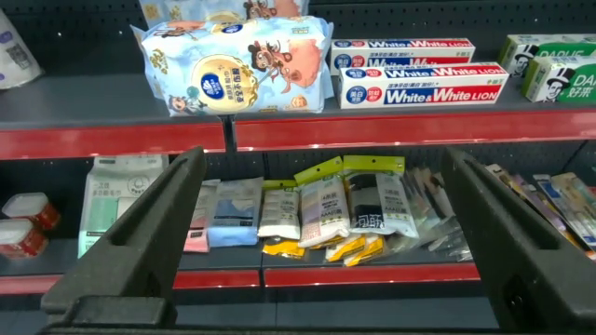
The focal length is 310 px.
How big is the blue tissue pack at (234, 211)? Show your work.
True size ≈ 17.4 cm
Edges: (231, 246), (237, 181)
Size in the image = sqrt((237 - 231)^2 + (246 - 181)^2) = 65 px
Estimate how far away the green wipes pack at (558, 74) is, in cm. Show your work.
True size ≈ 5.7 cm
Edges: (558, 57), (558, 100)
Size in the image = 100 - 57 = 43 px
Depth = focal length * true size / size in the image = 310 * 5.7 / 43 = 41.1 cm
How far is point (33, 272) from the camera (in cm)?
72.5
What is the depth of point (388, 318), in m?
0.964
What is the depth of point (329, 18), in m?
0.605
